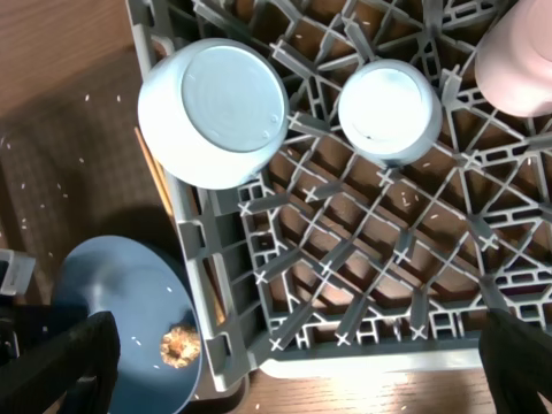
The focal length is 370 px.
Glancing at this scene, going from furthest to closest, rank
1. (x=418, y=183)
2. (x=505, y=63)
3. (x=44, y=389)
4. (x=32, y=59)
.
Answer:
(x=32, y=59)
(x=418, y=183)
(x=505, y=63)
(x=44, y=389)

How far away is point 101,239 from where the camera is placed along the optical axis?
41.5 cm

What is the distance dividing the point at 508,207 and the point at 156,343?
1.282ft

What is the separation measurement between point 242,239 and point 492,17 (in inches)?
11.24

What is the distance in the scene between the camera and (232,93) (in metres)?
0.274

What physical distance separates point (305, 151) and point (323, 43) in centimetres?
9.5

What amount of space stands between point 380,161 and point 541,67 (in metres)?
0.117

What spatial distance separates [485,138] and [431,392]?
23.2cm

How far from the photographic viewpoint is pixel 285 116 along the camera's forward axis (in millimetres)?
292

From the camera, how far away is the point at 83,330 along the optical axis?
86 mm

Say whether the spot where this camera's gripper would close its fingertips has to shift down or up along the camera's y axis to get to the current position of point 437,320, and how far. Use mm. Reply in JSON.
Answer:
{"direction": "down", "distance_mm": 65}

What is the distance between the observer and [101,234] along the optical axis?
0.459 metres

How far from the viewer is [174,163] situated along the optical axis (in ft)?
0.923

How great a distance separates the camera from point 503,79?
0.742 ft

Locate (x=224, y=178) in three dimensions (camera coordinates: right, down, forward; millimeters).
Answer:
(-38, -21, 287)

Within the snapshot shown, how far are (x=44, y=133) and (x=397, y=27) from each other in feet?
1.410

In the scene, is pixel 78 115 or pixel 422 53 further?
pixel 78 115

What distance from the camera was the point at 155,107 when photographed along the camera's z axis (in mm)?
269

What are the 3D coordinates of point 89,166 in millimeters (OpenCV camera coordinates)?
(-220, -48, 456)

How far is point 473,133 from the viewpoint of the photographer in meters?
0.290

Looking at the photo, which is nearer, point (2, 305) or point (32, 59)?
point (2, 305)

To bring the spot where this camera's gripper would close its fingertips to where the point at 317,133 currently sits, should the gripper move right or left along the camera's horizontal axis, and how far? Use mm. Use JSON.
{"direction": "right", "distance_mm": 28}

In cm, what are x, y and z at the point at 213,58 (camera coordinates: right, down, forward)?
(-4.4, -10.7, 27.0)

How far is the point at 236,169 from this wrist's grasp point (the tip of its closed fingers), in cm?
19.9

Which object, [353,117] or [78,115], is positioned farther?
[78,115]

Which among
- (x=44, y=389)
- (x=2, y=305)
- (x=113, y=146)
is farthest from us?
(x=113, y=146)

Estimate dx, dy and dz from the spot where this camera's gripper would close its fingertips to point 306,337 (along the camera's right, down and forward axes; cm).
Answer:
(2.3, 9.2, 26.4)
